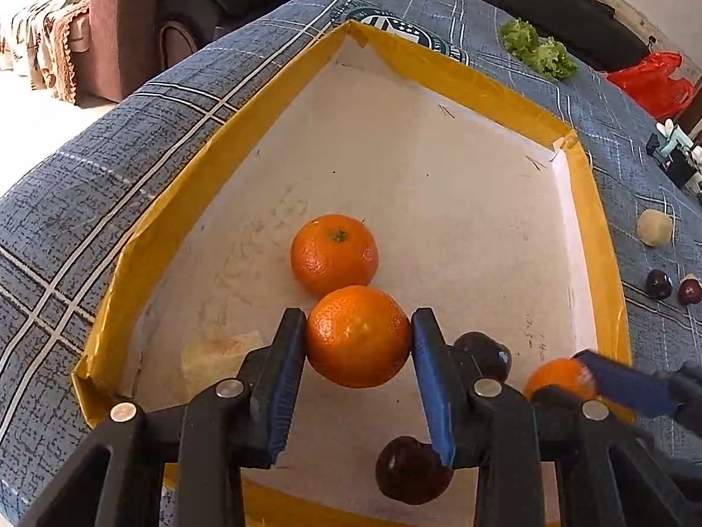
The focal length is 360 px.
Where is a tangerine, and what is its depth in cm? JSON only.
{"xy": [359, 333], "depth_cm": 10.7}
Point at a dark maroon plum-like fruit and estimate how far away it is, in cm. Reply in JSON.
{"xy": [412, 475], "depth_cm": 10.3}
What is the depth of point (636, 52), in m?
1.162
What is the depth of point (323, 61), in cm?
26.1
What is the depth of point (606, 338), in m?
0.163
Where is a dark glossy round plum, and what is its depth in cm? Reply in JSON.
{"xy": [658, 285], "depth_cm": 23.3}
